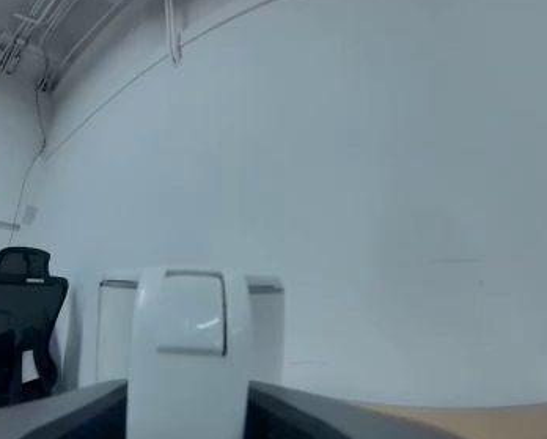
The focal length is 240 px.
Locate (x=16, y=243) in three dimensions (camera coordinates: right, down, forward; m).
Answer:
(-1.988, 0.086, 1.163)

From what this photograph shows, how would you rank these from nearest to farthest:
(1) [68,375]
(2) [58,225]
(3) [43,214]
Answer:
(1) [68,375], (2) [58,225], (3) [43,214]

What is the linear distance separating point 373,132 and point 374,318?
433 mm

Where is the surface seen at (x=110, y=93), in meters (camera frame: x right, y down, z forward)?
(-0.880, -0.804, 1.147)

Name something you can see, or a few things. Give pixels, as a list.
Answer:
- handle [187, 417]

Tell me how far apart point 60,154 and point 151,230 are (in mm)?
1305

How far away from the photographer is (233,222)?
680 millimetres

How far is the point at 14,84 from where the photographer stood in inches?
49.74

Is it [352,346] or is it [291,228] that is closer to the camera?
[352,346]

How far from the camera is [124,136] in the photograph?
982 millimetres

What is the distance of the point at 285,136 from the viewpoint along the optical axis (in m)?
0.69

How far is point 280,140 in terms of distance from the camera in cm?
69.5

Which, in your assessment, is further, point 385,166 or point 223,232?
point 223,232

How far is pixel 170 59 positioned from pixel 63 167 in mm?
1028

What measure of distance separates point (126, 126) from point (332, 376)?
4.183 ft

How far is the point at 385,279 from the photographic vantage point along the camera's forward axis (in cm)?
53.0

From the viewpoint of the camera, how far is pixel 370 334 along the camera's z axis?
508 mm

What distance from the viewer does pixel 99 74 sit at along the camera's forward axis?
1.29 meters
